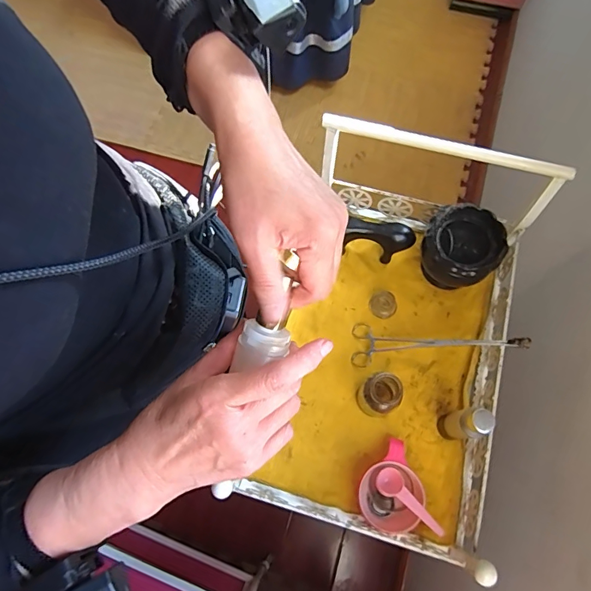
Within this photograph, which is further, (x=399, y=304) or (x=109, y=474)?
(x=399, y=304)

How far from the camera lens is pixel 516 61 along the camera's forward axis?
1.80m

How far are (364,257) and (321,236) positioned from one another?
471mm

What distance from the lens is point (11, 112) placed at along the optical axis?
20.3 cm

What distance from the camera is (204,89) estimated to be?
0.27m

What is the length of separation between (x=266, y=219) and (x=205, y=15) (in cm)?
13.5

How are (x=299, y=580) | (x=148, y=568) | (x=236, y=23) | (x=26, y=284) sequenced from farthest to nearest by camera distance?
(x=299, y=580), (x=148, y=568), (x=236, y=23), (x=26, y=284)

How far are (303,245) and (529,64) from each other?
1988mm

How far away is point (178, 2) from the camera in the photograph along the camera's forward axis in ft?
0.88

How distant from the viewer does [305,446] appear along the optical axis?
621 mm

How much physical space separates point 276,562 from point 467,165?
136.3 centimetres

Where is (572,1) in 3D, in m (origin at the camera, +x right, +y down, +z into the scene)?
(1.000, -1.063, 1.542)

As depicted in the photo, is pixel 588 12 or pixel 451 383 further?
pixel 588 12

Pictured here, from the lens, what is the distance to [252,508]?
3.946 feet

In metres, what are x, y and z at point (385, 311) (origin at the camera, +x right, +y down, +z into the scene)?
(0.143, 0.025, 0.682)

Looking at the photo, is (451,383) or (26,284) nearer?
(26,284)

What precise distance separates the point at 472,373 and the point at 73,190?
59.1cm

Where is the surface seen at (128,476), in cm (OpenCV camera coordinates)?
(-10.9, 11.7, 27.7)

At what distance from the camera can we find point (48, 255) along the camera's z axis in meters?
0.22

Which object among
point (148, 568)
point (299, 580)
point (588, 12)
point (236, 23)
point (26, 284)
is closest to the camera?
point (26, 284)

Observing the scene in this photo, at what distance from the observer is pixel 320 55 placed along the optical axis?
4.729ft

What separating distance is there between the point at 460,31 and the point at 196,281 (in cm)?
176.0

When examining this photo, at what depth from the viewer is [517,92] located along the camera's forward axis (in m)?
1.86
